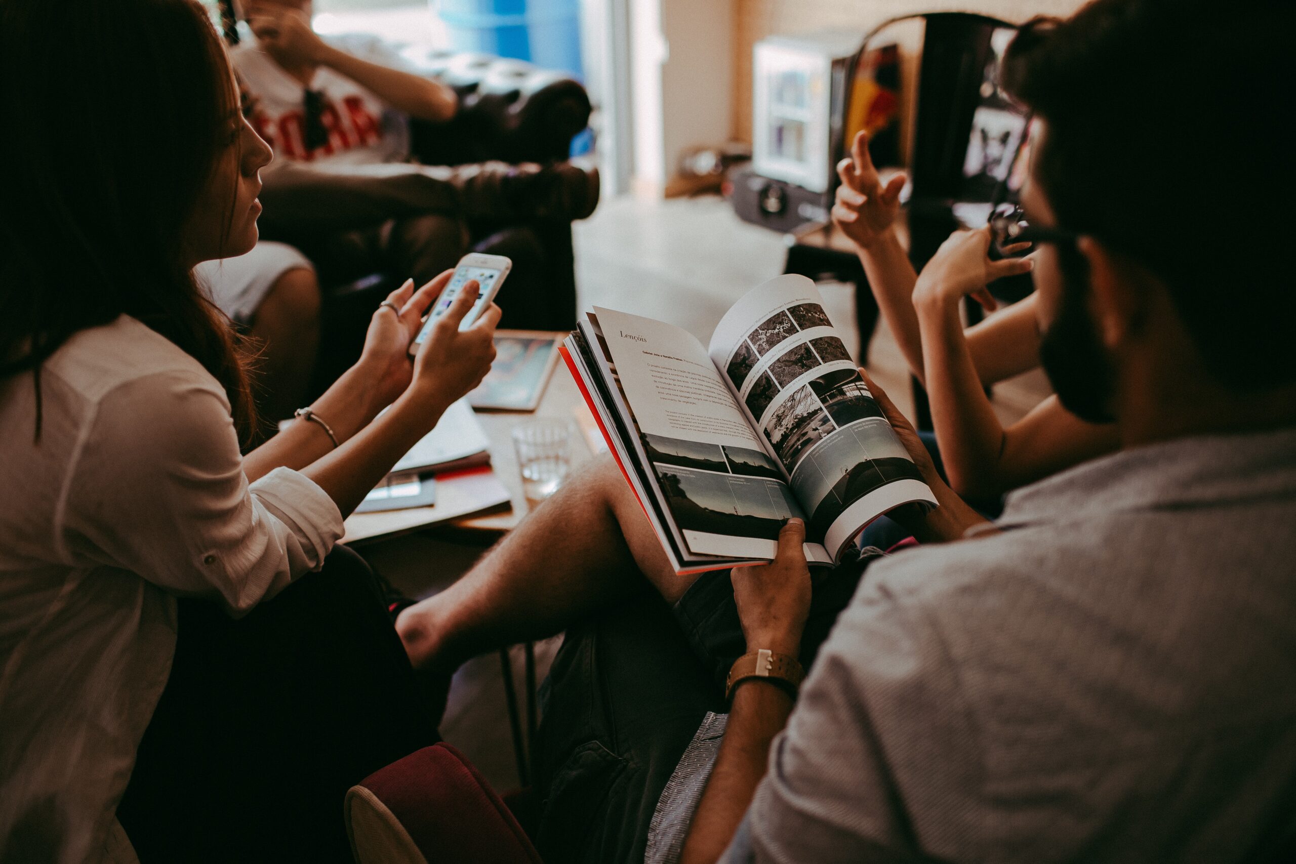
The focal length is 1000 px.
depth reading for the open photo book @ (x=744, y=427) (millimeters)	825
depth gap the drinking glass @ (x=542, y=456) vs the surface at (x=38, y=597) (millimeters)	429
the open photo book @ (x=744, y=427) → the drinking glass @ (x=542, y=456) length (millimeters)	325
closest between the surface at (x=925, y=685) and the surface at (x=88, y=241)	surface at (x=925, y=685)
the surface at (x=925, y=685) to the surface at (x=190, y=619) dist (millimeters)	541
